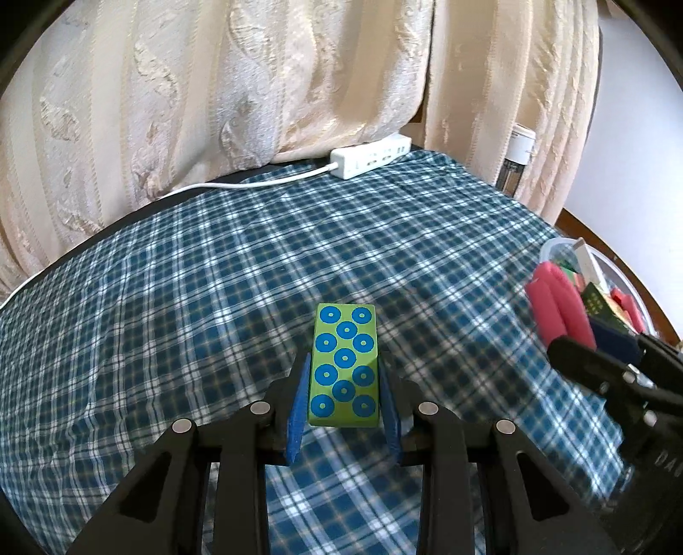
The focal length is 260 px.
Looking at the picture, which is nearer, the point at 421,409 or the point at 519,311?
the point at 421,409

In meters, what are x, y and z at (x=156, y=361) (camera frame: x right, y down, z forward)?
(-0.154, 0.059, 0.171)

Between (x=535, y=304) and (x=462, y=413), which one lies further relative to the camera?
(x=462, y=413)

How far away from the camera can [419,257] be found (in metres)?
0.257

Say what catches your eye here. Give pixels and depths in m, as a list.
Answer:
- blue plaid cloth (213,299): 0.216 m
- white power strip (372,156): 0.386 m

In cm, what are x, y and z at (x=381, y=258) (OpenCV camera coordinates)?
(3.8, -3.0, 25.6)

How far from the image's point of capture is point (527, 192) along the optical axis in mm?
914

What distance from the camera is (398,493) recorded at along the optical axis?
0.120m

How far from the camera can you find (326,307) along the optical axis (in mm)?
133

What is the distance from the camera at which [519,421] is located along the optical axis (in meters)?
0.144

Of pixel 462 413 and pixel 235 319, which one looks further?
pixel 235 319

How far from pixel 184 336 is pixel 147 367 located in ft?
0.144

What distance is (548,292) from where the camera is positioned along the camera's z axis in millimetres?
116

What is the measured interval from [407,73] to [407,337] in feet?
1.187

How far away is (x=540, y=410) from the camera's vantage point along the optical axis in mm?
147

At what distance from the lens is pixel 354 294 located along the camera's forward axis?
0.224 meters

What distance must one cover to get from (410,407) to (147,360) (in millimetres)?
207

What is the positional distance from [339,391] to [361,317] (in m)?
0.039
